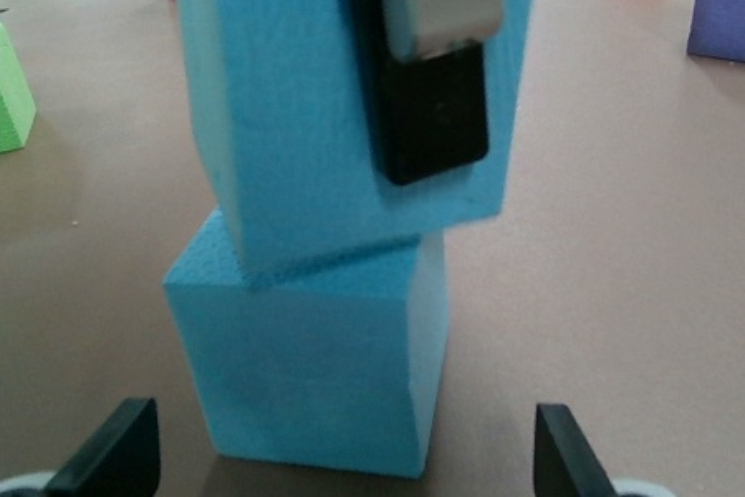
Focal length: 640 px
Give me the in-plane correction for aiming the gripper at the blue block located at (275, 88).
Answer:
0 inches left and 3 inches up
please estimate depth for the blue block located at (275, 88)
Answer:
about 5 inches
